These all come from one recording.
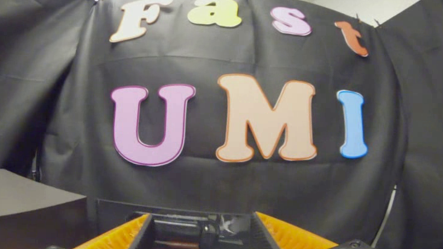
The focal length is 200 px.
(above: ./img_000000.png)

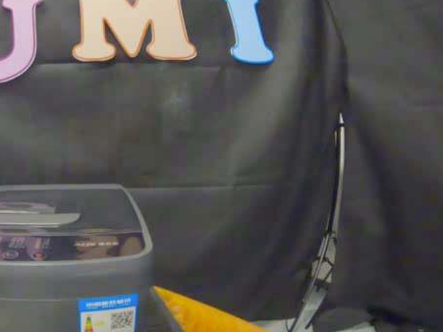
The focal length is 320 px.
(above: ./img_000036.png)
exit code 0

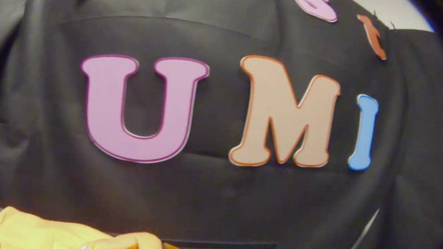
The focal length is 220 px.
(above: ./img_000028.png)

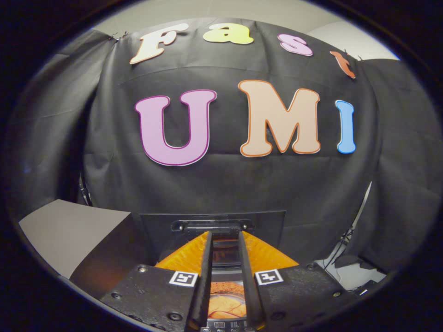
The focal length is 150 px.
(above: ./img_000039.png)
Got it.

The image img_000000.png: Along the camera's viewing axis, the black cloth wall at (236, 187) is 57 centimetres out.
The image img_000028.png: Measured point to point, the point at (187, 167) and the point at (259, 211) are 26 centimetres apart.
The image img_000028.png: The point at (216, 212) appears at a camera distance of 56 centimetres.
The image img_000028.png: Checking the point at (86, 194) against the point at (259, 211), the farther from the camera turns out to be the point at (259, 211).
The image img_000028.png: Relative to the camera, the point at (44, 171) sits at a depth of 46 centimetres.
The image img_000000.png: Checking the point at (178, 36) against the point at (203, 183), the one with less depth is the point at (203, 183).
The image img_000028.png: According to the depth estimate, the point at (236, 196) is 56 centimetres from the camera.
